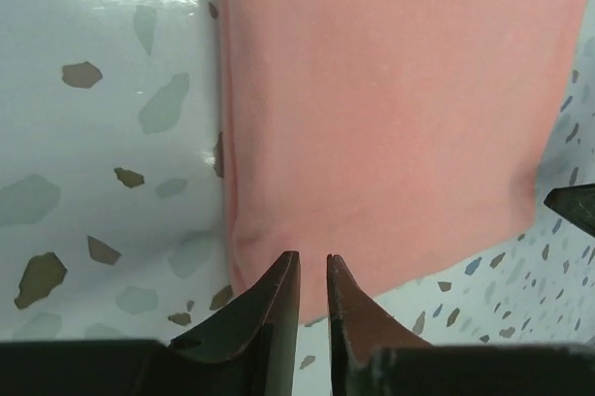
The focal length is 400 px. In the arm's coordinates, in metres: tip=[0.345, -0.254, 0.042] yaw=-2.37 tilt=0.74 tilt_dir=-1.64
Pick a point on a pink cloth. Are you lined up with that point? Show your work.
Pink cloth: at (395, 72)
Spot straight below the gripper: (274, 229)
Gap right in the image ≈ 0.064 m
Gap up in the image ≈ 0.061 m
Image right, in the arm's axes = (cos(yaw), sin(yaw)) = (cos(-2.37), sin(-2.37)) = (-0.717, -0.697)
Image up, in the arm's axes = (-sin(yaw), cos(yaw)) = (0.697, -0.717)
Move = gap right × image right + gap up × image up = 0.064 × (-0.717, -0.697) + 0.061 × (0.697, -0.717) = (-0.003, -0.088) m
Goal = tip + move = (0.345, -0.254) + (-0.003, -0.088) = (0.342, -0.342) m
Distance to move = √((-0.003)² + (-0.088)²) = 0.088 m
Lined up (within 0.02 m)? 0.088 ≥ 0.02, so no
